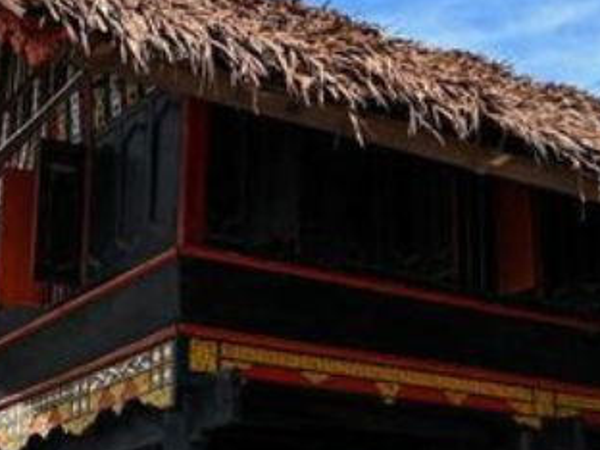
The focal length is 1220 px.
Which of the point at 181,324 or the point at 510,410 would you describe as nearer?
the point at 181,324

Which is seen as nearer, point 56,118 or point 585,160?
point 585,160

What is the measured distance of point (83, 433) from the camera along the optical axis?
6.67 m

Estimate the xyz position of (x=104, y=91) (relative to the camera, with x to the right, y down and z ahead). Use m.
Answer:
(-1.11, -0.76, 6.96)

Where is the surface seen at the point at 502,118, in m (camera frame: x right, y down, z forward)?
(0.95, -0.50, 5.69)

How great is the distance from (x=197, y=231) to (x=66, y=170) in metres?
1.46

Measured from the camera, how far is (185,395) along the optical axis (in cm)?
569

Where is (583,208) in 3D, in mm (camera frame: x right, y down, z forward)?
(1572, -91, 6734)

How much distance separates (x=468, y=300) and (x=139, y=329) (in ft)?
6.05

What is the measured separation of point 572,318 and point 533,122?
1686 millimetres

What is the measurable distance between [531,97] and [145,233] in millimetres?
2258

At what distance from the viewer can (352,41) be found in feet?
19.1

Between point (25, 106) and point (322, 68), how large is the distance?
10.8ft

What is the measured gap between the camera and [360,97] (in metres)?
5.26

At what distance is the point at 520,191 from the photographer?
22.8 feet

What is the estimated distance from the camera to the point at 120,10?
503 cm

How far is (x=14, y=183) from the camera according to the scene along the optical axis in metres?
6.88

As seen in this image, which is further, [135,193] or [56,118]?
[56,118]

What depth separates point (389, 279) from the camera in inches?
251

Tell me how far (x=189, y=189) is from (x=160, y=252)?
338 mm

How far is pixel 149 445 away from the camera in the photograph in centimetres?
601
